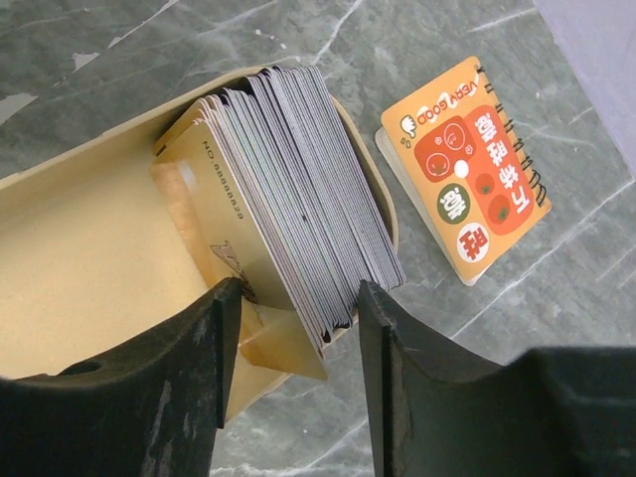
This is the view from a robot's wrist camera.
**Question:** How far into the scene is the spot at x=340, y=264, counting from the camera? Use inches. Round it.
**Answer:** 6 in

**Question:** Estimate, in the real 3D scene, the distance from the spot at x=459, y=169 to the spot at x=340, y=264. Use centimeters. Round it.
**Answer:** 12 cm

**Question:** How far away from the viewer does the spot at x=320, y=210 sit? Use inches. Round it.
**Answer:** 6 in

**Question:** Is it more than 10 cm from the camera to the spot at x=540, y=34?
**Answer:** Yes

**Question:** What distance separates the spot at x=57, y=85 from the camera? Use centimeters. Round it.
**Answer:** 16 cm

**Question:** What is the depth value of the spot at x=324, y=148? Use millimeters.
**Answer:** 144 mm

